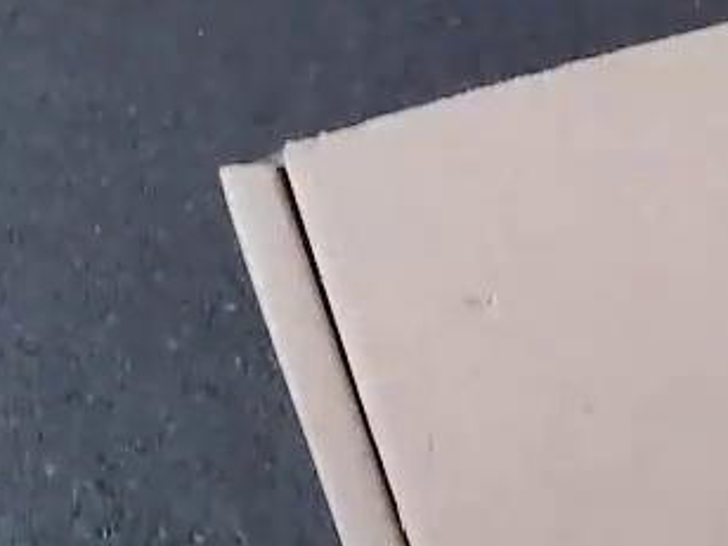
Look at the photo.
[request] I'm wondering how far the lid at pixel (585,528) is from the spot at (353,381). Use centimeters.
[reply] Approximately 2.7 cm.
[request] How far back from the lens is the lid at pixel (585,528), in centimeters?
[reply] Approximately 12.1 cm.
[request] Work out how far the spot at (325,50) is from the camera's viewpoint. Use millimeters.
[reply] Approximately 247 mm.
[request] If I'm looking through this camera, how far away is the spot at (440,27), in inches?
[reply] Approximately 9.7 in.
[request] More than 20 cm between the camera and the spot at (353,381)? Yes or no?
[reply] No.
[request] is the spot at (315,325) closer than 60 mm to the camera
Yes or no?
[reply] No.
